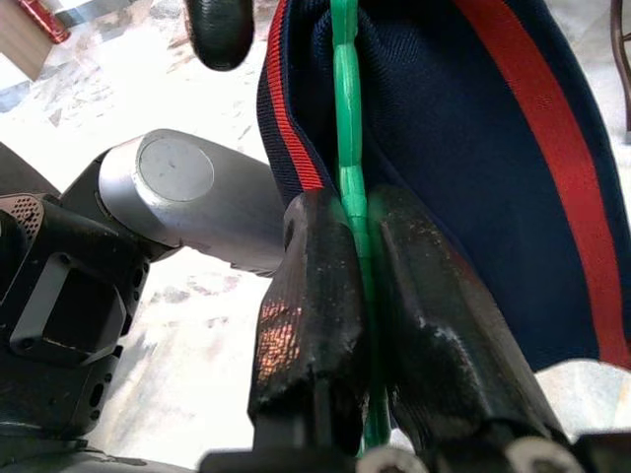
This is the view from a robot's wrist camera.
- the spot at pixel (402, 238) distance to camera: 6.7 cm
- which farther the spot at pixel (296, 29) or the spot at pixel (210, 240): the spot at pixel (210, 240)
- sensor-to-spot at pixel (350, 268) distance: 6.3 cm
- depth to the spot at pixel (77, 319): 20.6 cm
- closer to camera (the spot at pixel (194, 316) vs the spot at pixel (263, 206)): the spot at pixel (263, 206)
- the spot at pixel (77, 319) → the spot at pixel (296, 29) length: 18.9 cm
- the spot at pixel (194, 316) → the spot at pixel (210, 240) length: 75.7 cm
